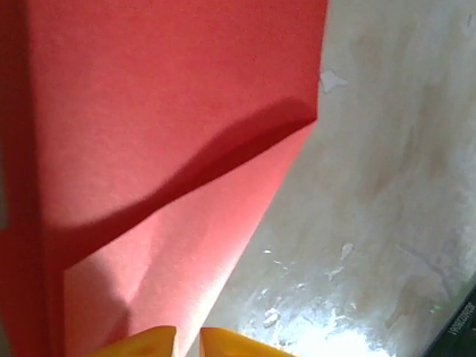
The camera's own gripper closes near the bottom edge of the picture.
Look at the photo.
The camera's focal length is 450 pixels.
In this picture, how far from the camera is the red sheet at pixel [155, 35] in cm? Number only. 8.2
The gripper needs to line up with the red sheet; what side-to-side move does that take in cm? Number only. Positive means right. -0.6
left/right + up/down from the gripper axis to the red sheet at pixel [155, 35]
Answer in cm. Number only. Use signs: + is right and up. (-0.6, 6.1)
